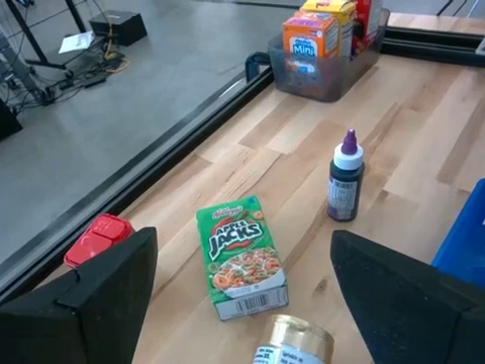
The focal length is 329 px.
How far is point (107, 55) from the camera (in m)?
2.98
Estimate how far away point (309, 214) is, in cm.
39.7
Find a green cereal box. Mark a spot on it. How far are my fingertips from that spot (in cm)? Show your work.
Where the fingertips would meet: pixel (245, 242), depth ≈ 11.0 cm
Green cereal box: pixel (240, 254), depth ≈ 33.1 cm
Forward = object depth - fingertip depth = 33.1 - 11.0 = 22.1 cm
Right of the fingertips ≈ 1.5 cm
Down from the fingertips ≈ 5.1 cm
Straight-line distance = √(forward² + right² + down²) = √(22.1² + 1.5² + 5.1²) = 22.7 cm
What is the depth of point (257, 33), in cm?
284.3
